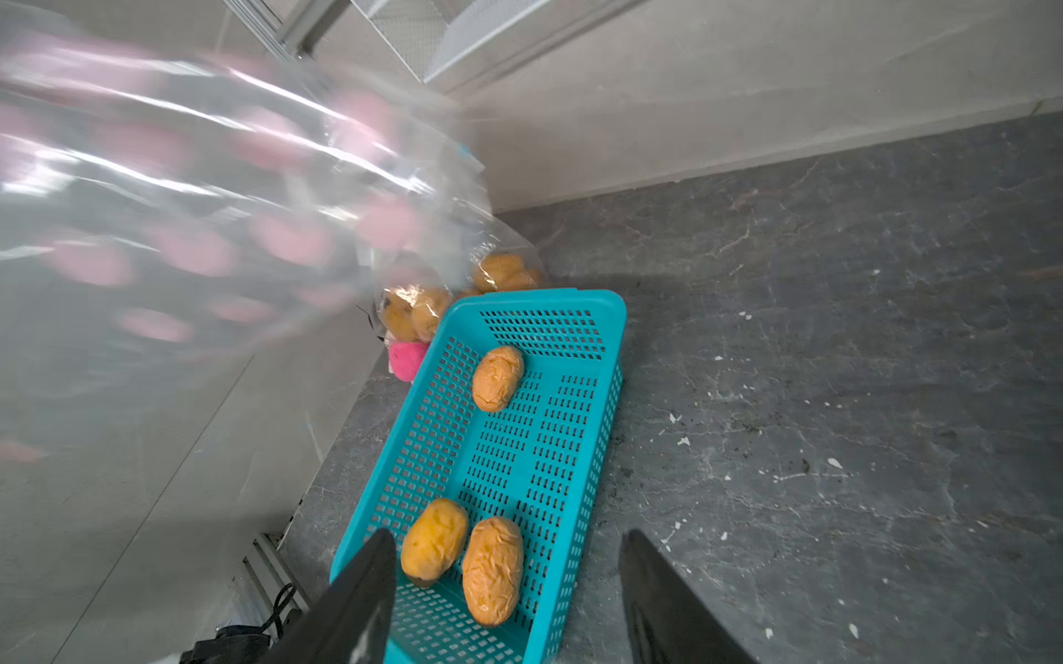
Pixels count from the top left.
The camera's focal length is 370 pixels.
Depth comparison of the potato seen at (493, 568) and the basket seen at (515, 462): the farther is the basket.
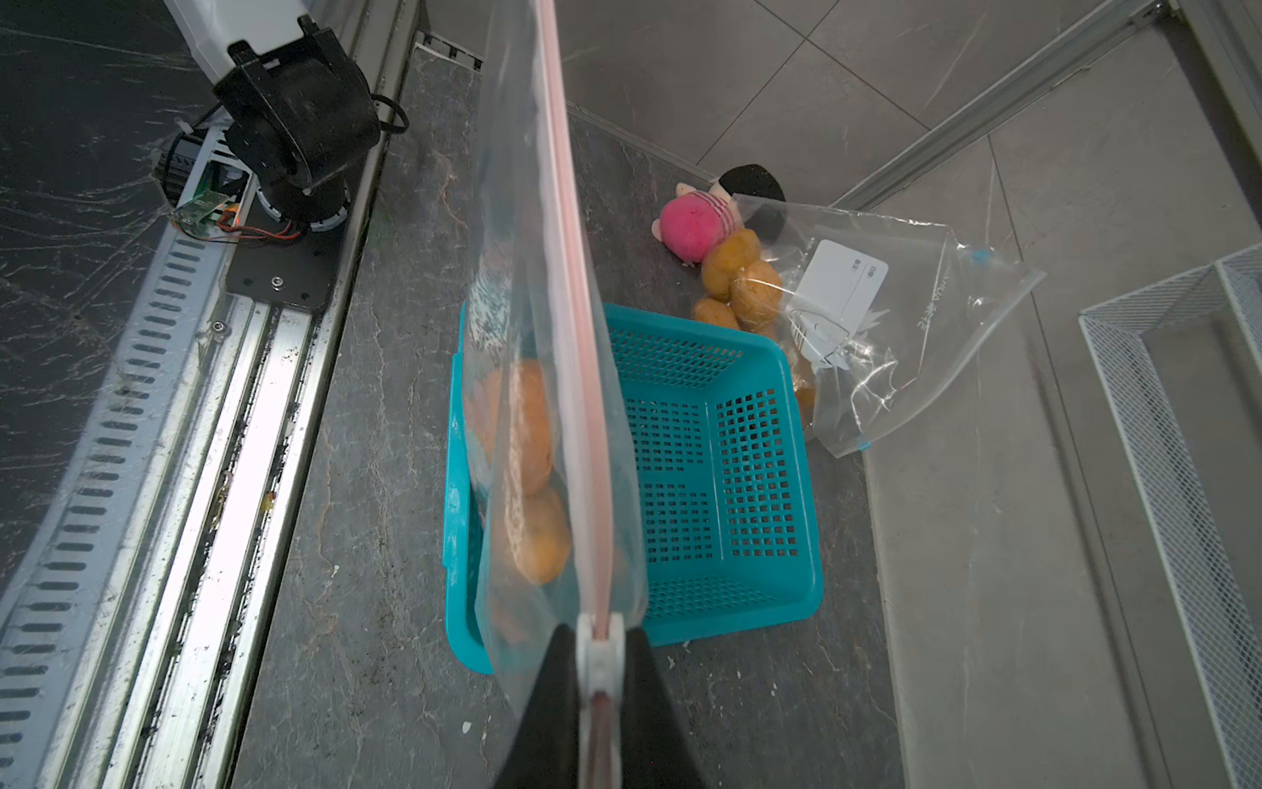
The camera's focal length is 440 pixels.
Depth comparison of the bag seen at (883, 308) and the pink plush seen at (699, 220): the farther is the pink plush.
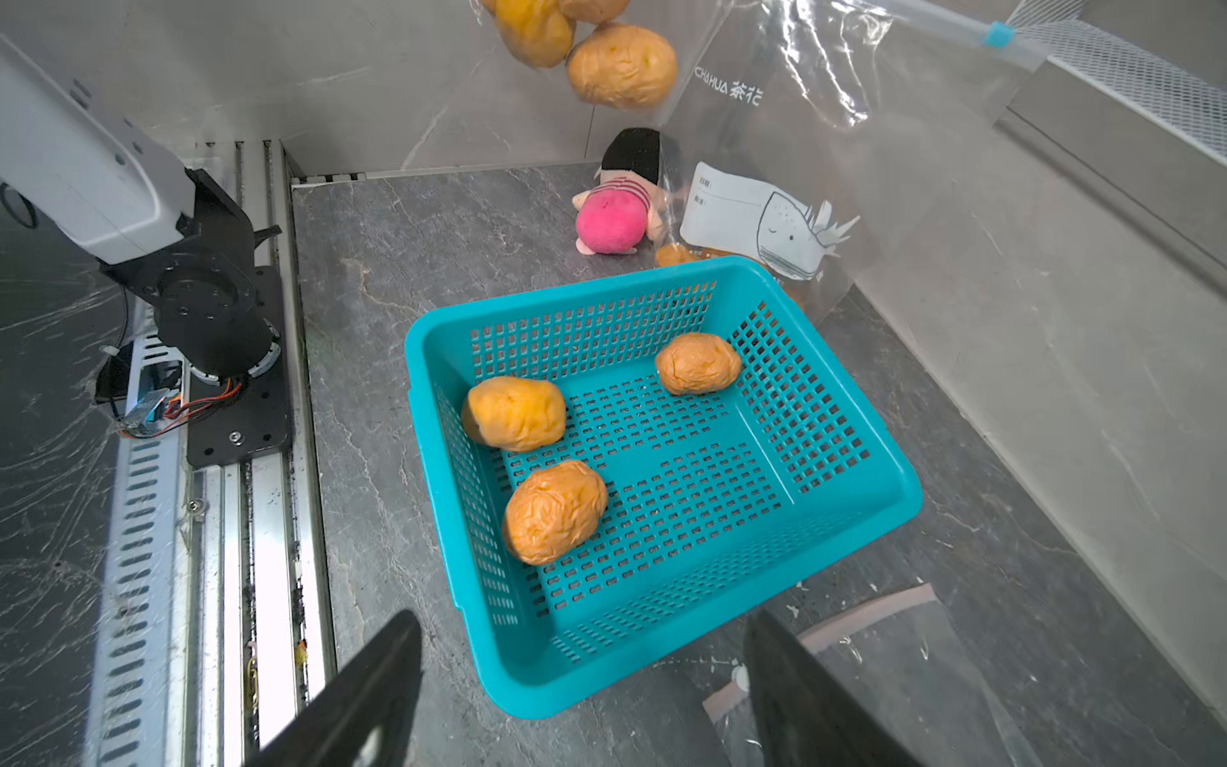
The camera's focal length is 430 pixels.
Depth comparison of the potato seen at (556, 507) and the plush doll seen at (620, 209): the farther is the plush doll.
